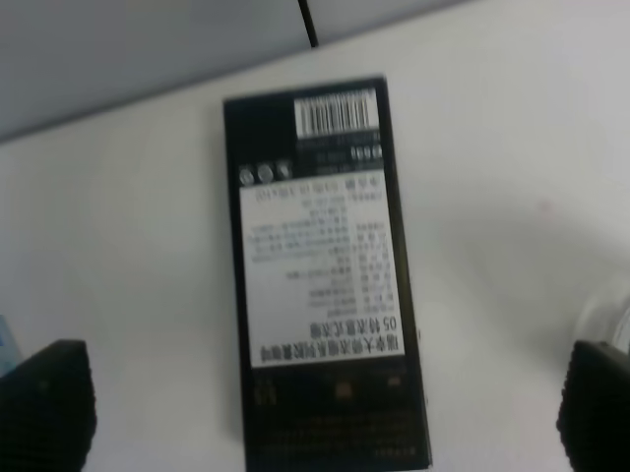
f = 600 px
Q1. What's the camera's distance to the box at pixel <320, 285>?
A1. Roughly 21.7 cm.

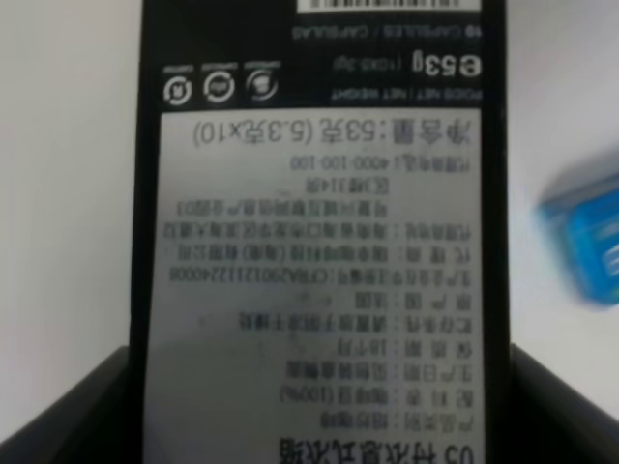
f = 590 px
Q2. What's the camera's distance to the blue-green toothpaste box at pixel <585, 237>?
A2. Roughly 29.7 cm.

